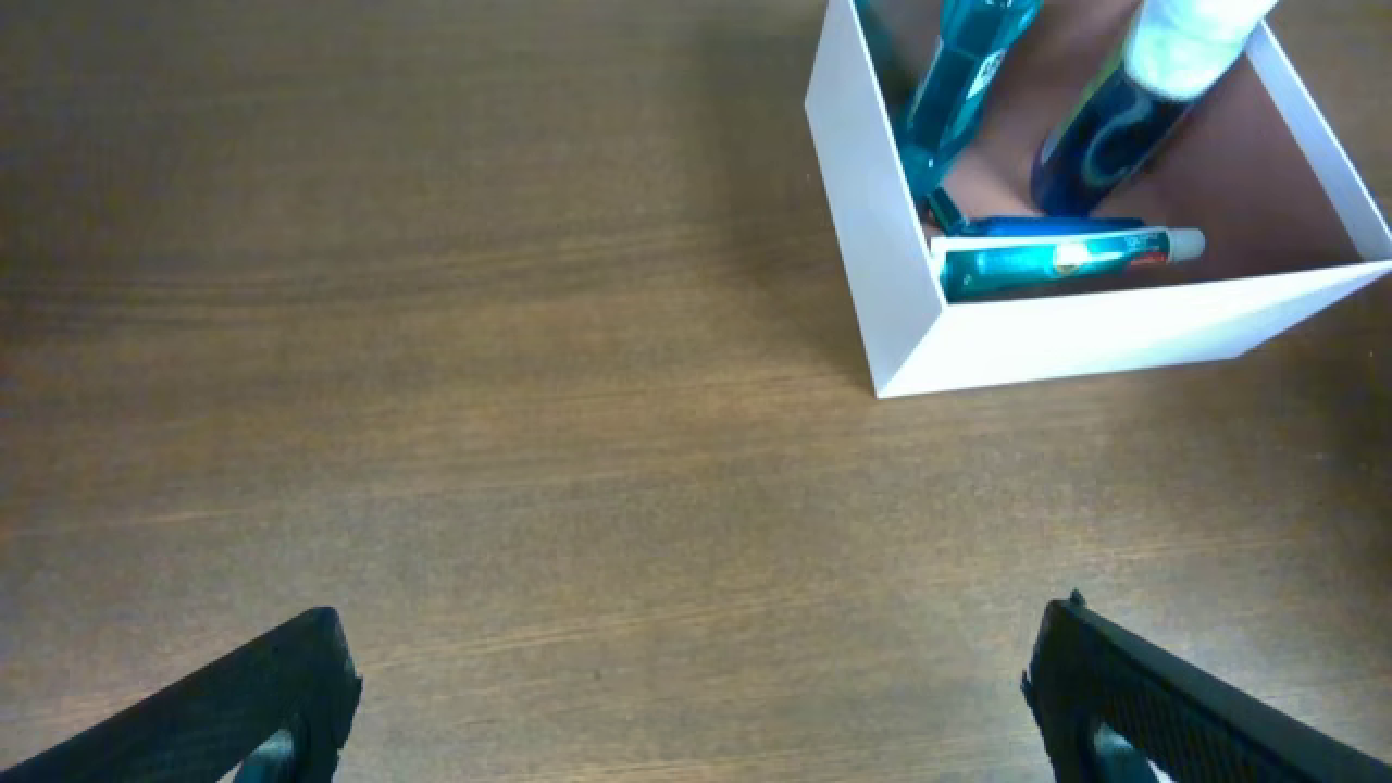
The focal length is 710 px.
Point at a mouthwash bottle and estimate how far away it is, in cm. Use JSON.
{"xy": [1186, 40], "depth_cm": 30.0}
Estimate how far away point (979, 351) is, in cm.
30.2
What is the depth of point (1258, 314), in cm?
30.4
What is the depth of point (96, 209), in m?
0.376
